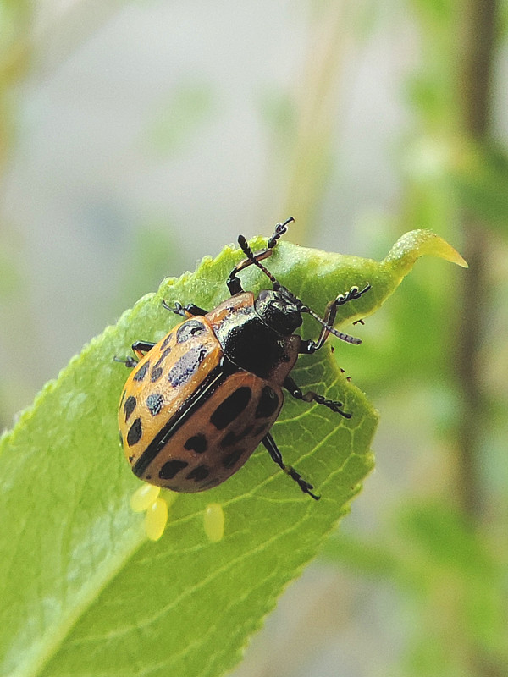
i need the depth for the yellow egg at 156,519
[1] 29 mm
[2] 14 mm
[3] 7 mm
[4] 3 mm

[1]

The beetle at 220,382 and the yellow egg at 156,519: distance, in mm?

11 mm

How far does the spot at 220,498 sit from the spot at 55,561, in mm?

5 mm

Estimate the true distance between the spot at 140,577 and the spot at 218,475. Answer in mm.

5 mm

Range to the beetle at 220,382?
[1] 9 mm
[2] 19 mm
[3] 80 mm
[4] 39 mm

[4]

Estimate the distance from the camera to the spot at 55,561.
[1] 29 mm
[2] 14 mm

[1]

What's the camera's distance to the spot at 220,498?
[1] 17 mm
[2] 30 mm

[2]

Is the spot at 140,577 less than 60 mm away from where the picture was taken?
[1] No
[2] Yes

[2]

